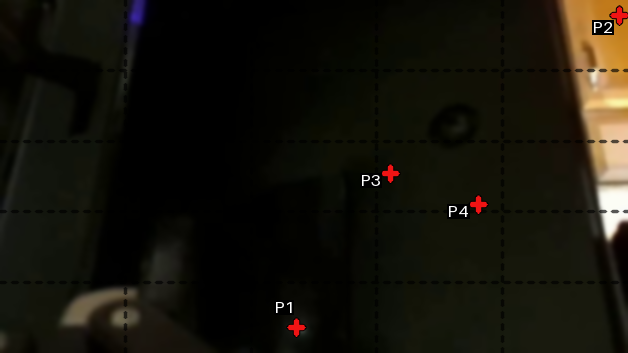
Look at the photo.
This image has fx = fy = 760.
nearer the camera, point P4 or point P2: Point P4.
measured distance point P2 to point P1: 1725 millimetres.
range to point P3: 191 millimetres.
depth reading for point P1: 177 millimetres.
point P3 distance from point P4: 24 millimetres.
